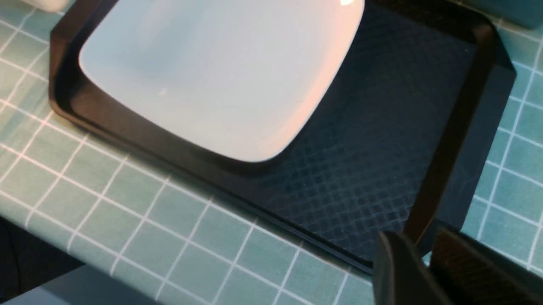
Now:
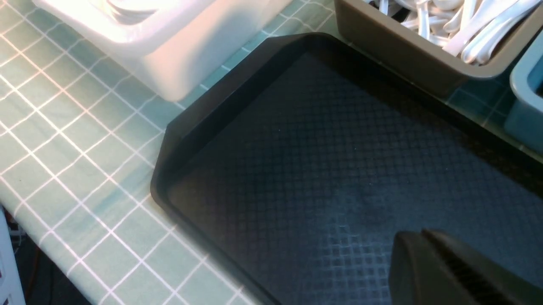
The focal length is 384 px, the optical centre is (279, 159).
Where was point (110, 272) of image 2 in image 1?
[28, 192]
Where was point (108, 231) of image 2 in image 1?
[18, 155]
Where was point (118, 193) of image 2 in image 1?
[19, 116]
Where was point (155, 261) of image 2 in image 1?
[74, 172]
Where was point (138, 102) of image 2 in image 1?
[17, 20]
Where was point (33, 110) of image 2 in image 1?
out of view
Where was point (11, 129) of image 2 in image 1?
out of view
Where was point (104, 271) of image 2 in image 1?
[24, 193]
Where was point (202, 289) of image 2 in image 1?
[129, 187]
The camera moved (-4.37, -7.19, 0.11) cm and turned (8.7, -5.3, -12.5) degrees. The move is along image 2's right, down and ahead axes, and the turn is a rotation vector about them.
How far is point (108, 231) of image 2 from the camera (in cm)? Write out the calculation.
In image 1: (18, 155)
Lens distortion: small
With the camera's turn undone = (18, 155) rotated by (-8.7, 5.3, 12.5) degrees = (67, 162)
Shift in y = 162 - 231 = -69 px
Pixels from centre = 162 - 159 = 3 px
Depth = (focal length × move down - pixels from centre × move ahead) / shift = (384 × (-7.19) - 3 × 0.11) / (-69) = (-2760.96 - 0.33) / (-69) = -2761.29 / (-69) = 40.0 cm
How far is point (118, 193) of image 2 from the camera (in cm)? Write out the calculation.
In image 1: (19, 116)
Lens distortion: small
With the camera's turn undone = (19, 116) rotated by (-8.7, 5.3, 12.5) degrees = (79, 127)
Shift in y = 127 - 193 = -66 px
Pixels from centre = 127 - 159 = -32 px
Depth = (focal length × move down - pixels from centre × move ahead) / shift = (384 × (-7.19) - (-32) × 0.11) / (-66) = (-2760.96 - (-3.52)) / (-66) = -2757.44 / (-66) = 41.8 cm
